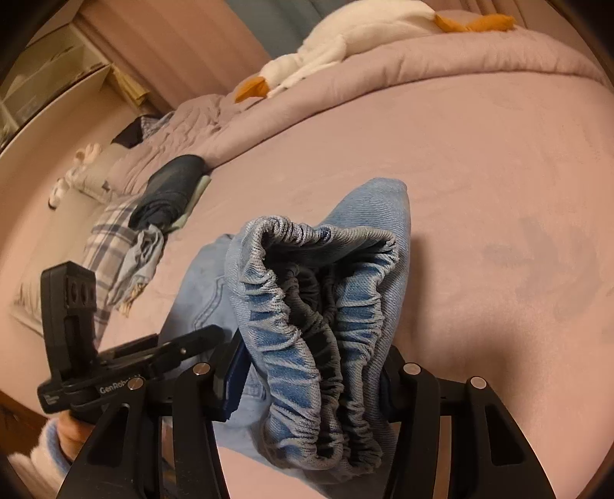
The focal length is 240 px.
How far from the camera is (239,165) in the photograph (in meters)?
0.527

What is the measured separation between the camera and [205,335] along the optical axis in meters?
0.165

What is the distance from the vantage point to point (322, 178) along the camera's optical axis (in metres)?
0.299

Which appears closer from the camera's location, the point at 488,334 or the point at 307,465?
the point at 307,465

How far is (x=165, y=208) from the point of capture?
0.492 meters

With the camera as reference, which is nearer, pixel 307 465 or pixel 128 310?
pixel 307 465

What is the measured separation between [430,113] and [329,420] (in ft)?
1.215

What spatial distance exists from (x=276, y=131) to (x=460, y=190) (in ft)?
1.525

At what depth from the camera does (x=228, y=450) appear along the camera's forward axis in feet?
0.508

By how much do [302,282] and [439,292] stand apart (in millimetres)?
105

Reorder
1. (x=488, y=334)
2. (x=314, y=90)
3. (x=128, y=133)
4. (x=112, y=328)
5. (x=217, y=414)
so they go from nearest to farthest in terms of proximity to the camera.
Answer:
(x=217, y=414)
(x=488, y=334)
(x=314, y=90)
(x=112, y=328)
(x=128, y=133)

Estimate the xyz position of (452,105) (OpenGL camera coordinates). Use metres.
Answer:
(0.215, 0.232, -0.241)

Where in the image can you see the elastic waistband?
[307,307]

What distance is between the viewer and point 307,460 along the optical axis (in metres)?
0.062

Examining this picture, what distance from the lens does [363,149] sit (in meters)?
0.287

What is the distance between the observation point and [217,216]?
1.386ft

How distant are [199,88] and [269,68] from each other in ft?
2.866

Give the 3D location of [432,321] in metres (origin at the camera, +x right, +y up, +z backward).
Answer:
(0.083, -0.039, -0.138)
